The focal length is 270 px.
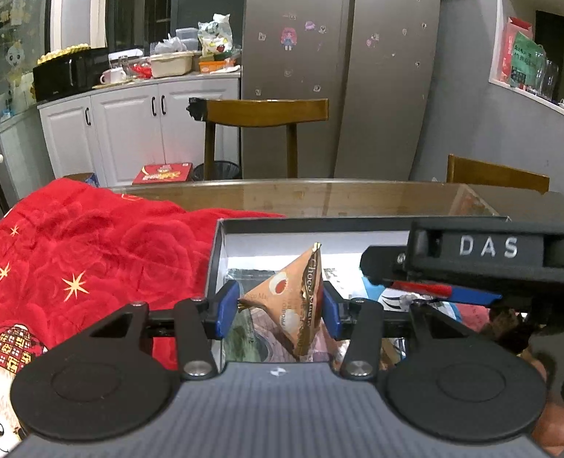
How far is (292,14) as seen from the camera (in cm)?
84.0

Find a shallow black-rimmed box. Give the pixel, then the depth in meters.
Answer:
[216,249], 0.185 meters

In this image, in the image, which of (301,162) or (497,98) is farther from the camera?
(301,162)

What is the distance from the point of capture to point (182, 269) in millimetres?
205

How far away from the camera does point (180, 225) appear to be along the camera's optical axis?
0.760ft

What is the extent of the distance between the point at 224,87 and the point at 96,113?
780mm

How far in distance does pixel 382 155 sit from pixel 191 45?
1.304m

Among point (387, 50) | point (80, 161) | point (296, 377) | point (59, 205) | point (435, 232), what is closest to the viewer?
point (296, 377)

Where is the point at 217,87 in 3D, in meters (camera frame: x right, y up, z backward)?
(-0.345, 0.755, -1.294)

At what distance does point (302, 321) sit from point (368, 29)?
1.236 metres

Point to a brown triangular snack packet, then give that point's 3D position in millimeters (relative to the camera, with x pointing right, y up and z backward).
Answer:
(292, 301), at (5, -35, -131)

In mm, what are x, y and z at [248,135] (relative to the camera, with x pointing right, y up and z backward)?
(-145, 409, -1150)

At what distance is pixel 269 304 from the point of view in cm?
13.4

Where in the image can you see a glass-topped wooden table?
(316, 198)

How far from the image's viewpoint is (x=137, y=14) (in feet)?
4.145

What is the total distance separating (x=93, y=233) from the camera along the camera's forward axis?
0.230 m

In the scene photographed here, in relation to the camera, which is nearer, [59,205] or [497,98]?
[59,205]

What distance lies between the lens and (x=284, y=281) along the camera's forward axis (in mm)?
136

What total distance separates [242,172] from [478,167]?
0.990 m

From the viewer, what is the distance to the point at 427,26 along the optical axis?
0.888 metres
